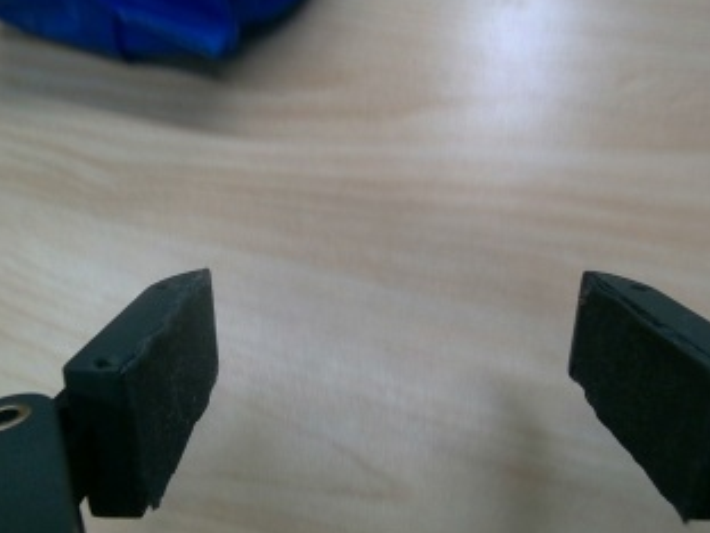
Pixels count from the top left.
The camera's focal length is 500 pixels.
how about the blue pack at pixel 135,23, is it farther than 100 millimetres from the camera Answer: Yes.
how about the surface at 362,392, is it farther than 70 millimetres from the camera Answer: Yes.
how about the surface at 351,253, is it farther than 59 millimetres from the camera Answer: Yes.
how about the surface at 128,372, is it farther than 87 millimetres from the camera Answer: No.
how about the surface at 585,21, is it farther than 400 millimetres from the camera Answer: No.
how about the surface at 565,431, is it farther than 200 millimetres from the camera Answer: No.
